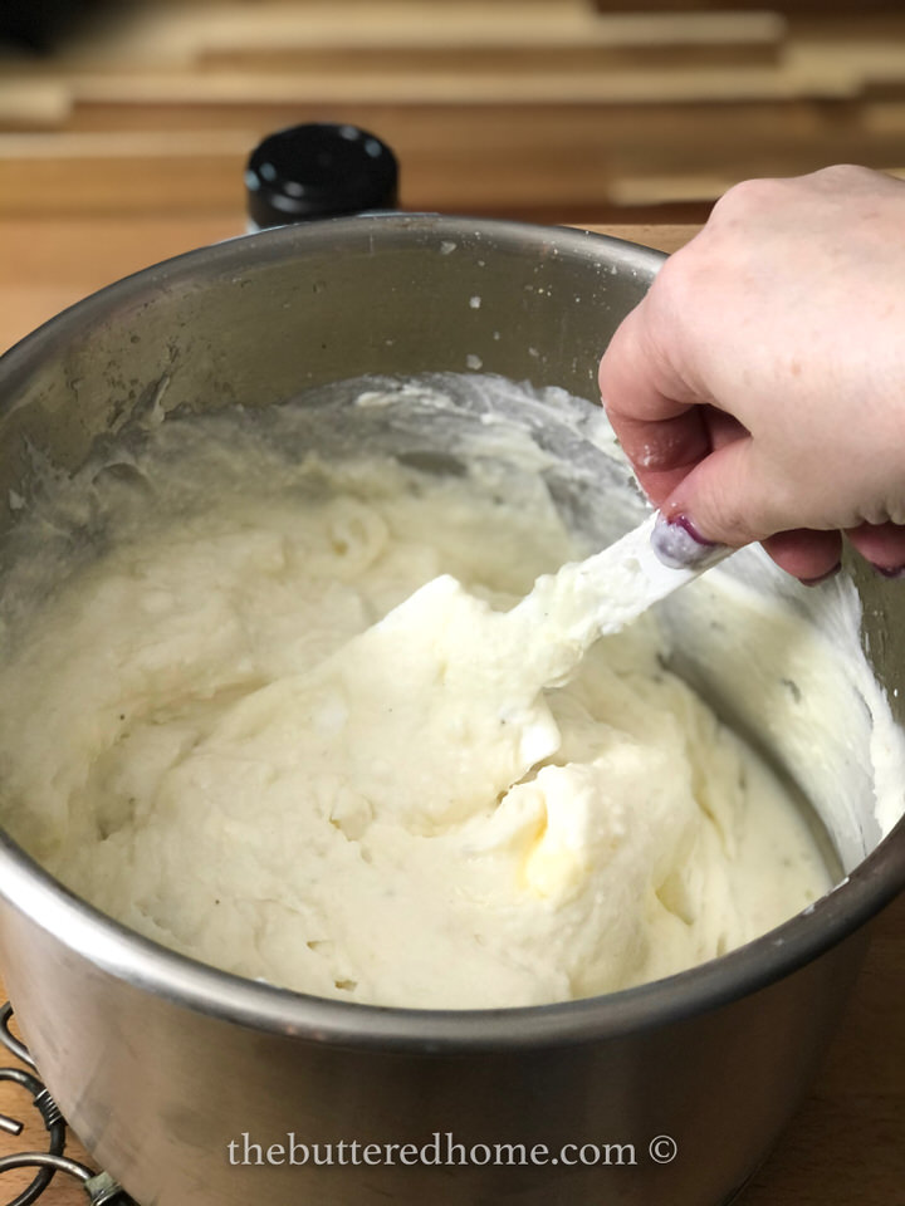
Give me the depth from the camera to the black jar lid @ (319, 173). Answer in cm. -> 57.9cm.
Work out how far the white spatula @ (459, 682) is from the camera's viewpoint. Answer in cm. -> 51.5cm.
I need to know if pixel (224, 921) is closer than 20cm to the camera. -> Nope.
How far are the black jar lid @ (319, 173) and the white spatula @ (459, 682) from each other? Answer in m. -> 0.164m.
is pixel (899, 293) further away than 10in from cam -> Yep.
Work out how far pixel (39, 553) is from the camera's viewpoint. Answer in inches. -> 19.9in.
